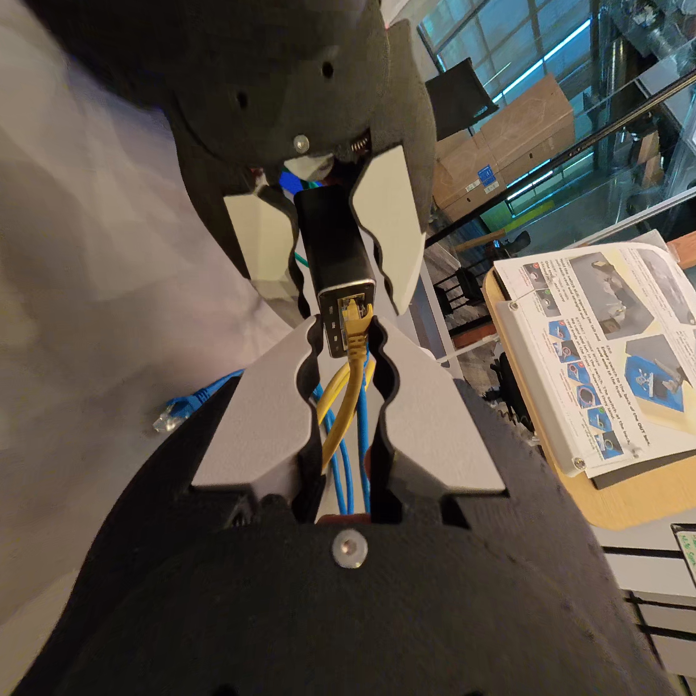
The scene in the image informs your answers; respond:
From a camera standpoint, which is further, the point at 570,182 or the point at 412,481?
the point at 570,182

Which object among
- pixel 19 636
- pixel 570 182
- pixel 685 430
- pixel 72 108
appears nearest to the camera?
pixel 19 636

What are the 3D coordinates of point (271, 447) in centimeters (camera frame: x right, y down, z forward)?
(-1.9, 2.4, 7.1)

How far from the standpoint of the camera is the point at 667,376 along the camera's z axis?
0.367m

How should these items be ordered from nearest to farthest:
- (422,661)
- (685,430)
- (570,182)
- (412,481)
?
(422,661) → (412,481) → (685,430) → (570,182)

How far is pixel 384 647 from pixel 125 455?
0.634ft

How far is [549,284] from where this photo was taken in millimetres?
399

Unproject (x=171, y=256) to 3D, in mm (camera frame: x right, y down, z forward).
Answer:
(-146, -76, 242)

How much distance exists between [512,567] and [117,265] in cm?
26.6

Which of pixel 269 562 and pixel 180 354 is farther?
pixel 180 354

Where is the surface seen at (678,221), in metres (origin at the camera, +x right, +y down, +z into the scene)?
(3.663, -1.406, 3.241)

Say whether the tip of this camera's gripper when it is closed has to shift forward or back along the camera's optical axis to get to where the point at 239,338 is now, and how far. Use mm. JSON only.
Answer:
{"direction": "forward", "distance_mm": 109}

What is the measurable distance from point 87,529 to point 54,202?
0.666 feet

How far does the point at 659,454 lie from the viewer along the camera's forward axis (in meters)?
0.339

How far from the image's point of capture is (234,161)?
112mm

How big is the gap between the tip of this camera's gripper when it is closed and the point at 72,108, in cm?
27.9

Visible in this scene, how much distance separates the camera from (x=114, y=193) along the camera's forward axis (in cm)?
22.5

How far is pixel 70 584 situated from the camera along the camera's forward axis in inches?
5.54

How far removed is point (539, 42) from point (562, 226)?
2863 millimetres

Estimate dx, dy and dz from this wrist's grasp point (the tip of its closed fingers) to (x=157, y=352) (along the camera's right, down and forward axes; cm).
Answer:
(-13.6, 1.8, 5.4)

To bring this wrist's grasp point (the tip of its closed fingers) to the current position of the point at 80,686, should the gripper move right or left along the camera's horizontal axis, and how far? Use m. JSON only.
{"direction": "left", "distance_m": 0.034}

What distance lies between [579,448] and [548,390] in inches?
2.66

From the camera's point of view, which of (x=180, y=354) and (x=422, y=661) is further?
(x=180, y=354)

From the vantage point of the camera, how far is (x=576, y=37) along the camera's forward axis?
4377 mm

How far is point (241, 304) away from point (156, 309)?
0.074 metres

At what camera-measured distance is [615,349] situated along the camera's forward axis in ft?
1.232

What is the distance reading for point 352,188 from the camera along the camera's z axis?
12.6 cm
